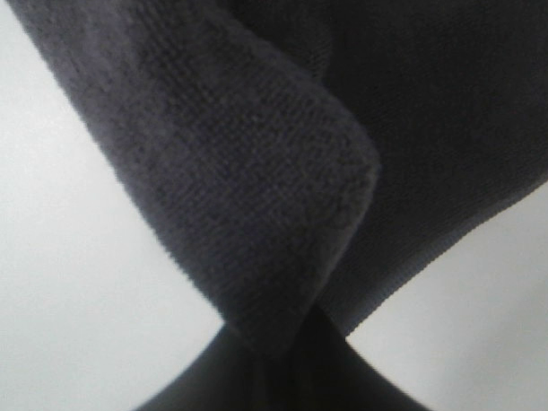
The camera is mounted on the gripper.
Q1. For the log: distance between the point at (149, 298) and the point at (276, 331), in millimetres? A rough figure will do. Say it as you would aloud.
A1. one hundred thirty-six millimetres

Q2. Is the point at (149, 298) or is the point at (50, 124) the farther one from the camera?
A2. the point at (149, 298)

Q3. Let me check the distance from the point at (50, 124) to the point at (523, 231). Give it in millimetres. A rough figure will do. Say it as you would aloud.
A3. two hundred six millimetres

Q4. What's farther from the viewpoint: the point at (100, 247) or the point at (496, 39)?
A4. the point at (100, 247)

